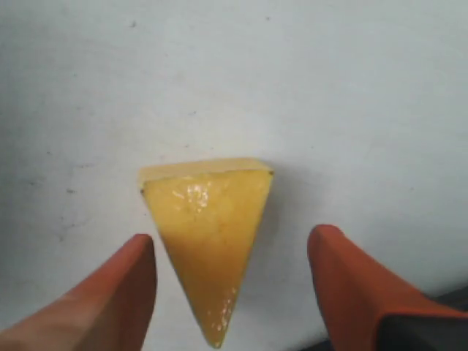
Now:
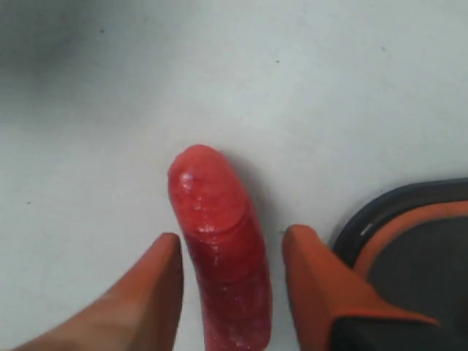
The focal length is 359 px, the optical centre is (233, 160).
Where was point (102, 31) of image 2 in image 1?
out of view
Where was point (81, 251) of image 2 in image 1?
out of view
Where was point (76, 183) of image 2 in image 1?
out of view
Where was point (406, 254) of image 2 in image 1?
out of view
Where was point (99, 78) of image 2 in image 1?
out of view
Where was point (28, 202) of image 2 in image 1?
out of view
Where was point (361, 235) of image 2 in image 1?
out of view
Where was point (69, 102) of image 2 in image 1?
out of view
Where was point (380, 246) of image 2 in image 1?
out of view
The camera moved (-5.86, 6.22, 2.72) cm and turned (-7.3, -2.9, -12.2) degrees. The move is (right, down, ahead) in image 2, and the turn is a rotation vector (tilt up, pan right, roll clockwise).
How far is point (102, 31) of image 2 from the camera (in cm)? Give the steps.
Match in image 1: out of view, so can't triangulate
Depth ≈ 13.2 cm
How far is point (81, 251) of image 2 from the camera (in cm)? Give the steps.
Match in image 1: out of view, so can't triangulate
Depth ≈ 15.0 cm
